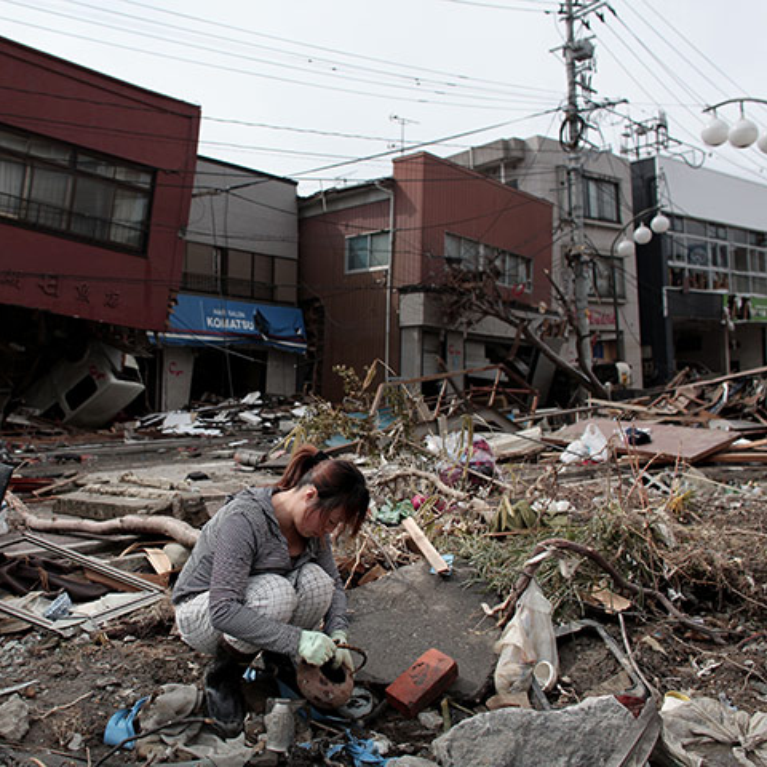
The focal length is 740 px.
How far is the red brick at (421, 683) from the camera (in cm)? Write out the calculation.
Endpoints: (396, 710), (452, 658)
Physical size ≈ 32.3 cm
Size in the image = sqrt((452 - 396)^2 + (710 - 658)^2) = 76 px
Depth = focal length * physical size / size in the image = 740 * 32.3 / 76 = 314.5 cm
